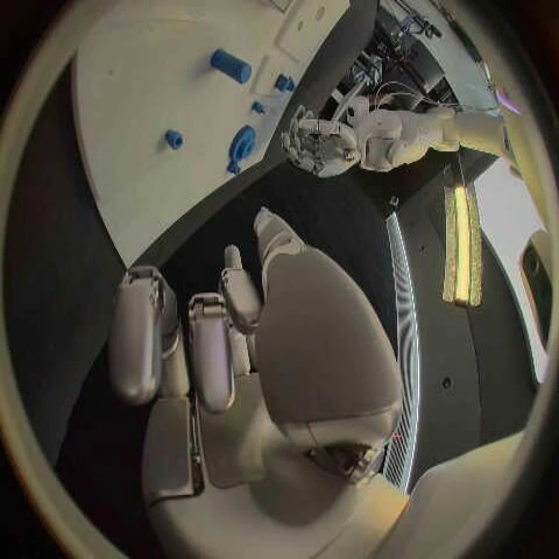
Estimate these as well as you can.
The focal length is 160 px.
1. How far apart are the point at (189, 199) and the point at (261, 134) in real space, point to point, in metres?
about 0.203 metres
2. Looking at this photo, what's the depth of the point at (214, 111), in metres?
about 0.141 metres
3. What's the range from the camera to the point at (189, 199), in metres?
about 0.228 metres
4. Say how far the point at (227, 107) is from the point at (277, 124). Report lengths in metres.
about 0.229 metres
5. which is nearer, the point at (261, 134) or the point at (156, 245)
the point at (156, 245)
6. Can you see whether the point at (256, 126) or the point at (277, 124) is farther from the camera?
the point at (277, 124)
